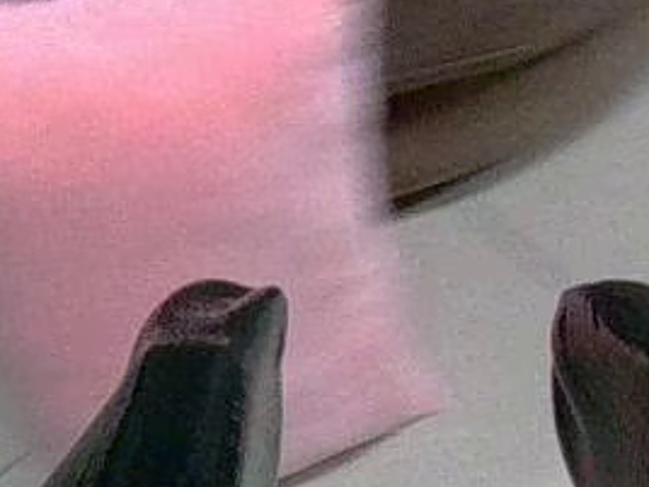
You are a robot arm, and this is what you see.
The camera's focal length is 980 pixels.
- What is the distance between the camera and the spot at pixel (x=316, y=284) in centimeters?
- 52.0 cm
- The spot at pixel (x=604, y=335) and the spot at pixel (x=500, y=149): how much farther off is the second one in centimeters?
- 67.9 cm
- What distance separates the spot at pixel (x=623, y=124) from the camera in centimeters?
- 85.3 cm
